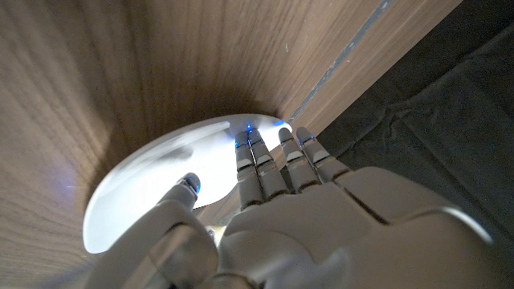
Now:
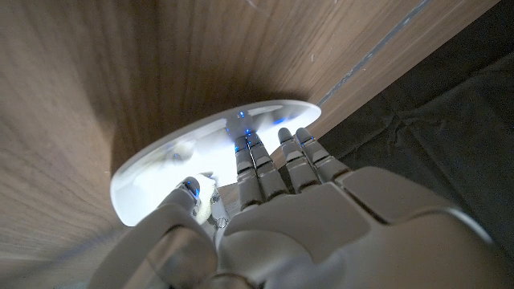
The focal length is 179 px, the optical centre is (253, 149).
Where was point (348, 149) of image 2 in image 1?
[345, 146]
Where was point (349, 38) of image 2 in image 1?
[325, 23]
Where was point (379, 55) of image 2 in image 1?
[362, 44]
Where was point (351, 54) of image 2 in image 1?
[330, 42]
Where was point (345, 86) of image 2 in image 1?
[330, 79]
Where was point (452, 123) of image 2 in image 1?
[446, 111]
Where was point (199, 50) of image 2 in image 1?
[147, 39]
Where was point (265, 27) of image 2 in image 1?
[223, 10]
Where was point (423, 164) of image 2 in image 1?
[421, 155]
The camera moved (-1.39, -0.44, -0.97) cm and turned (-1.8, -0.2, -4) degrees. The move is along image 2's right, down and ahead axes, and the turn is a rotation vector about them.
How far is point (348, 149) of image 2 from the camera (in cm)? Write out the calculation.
Same point in image 1: (345, 146)
Lens distortion: small
Corrected for the turn = (345, 146) rotated by (1.8, 0.2, 4) degrees = (346, 147)
Parallax in x = 346 − 348 = -2 px, too small to triangulate
Estimated depth ≈ 52.0 cm
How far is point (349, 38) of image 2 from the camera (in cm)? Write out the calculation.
Same point in image 1: (325, 23)
Lens distortion: small, but non-square pixels can throw off triangulation
Estimated depth ≈ 12.1 cm
